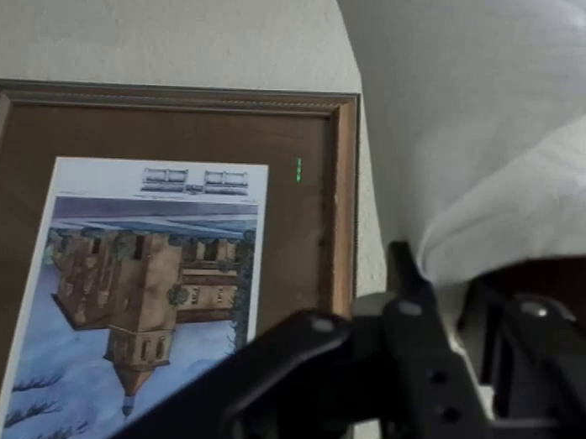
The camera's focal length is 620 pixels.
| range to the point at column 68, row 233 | 27.7 inches |
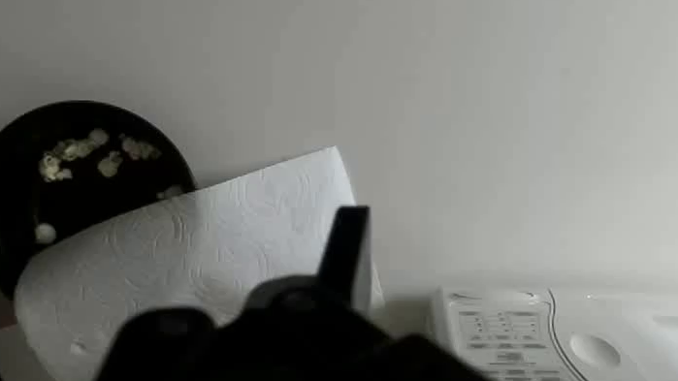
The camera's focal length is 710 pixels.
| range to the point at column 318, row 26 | 24.2 inches |
